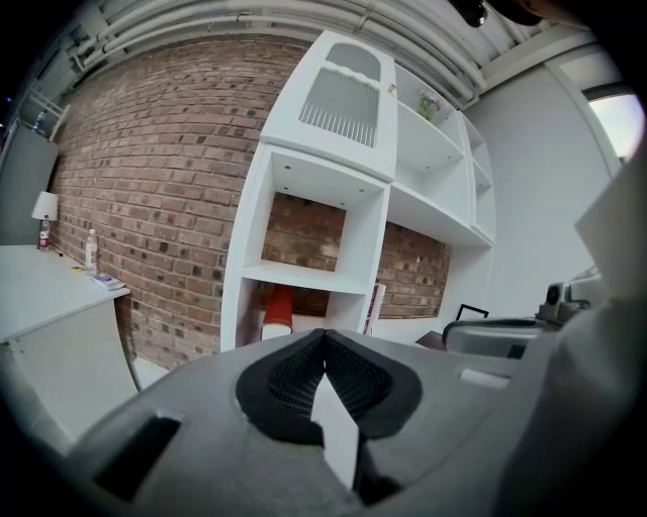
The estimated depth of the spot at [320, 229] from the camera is 0.600 meters.
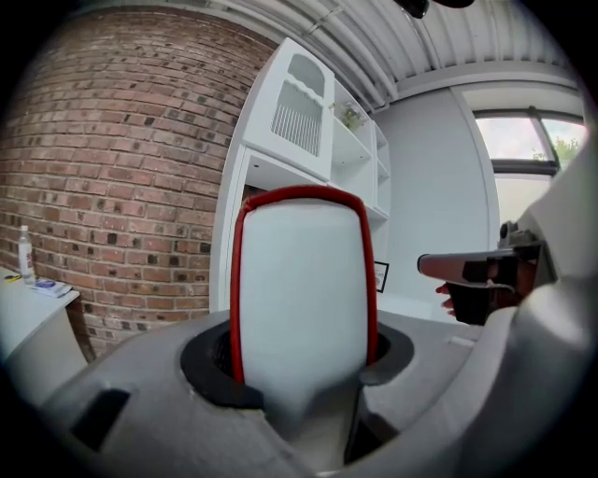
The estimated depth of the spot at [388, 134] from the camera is 1.140 meters.
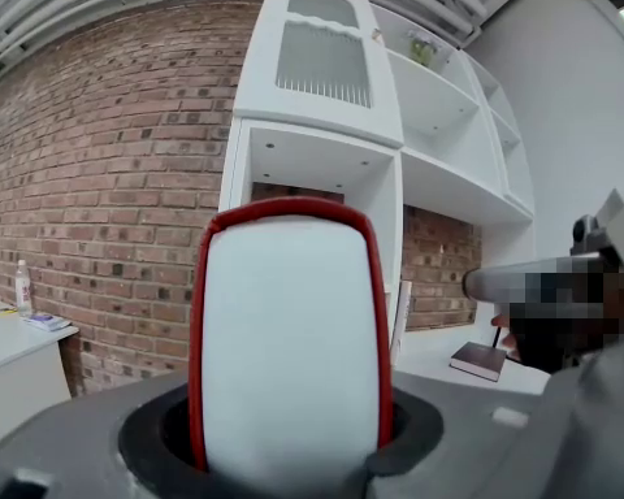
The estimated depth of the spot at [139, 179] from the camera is 0.477 meters.
